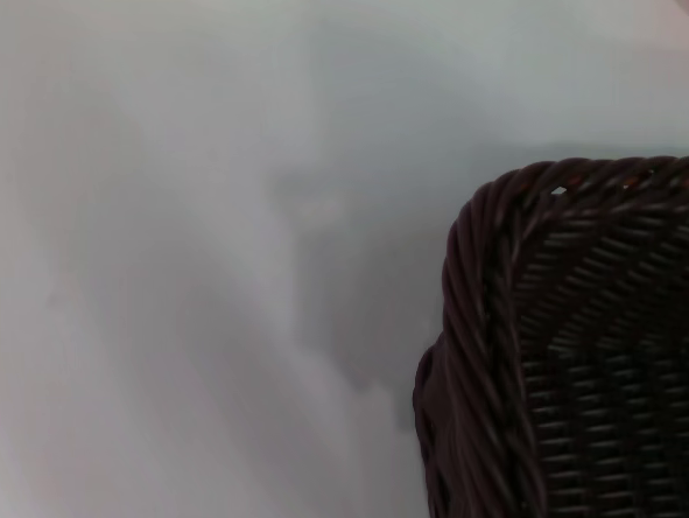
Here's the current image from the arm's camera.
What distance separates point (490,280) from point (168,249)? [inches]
around 4.6 inches

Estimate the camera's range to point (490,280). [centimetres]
around 18.9 centimetres

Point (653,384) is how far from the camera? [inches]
around 11.1 inches

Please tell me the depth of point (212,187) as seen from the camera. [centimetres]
around 25.9 centimetres

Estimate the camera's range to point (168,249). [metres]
around 0.247 metres

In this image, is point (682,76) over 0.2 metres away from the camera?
yep

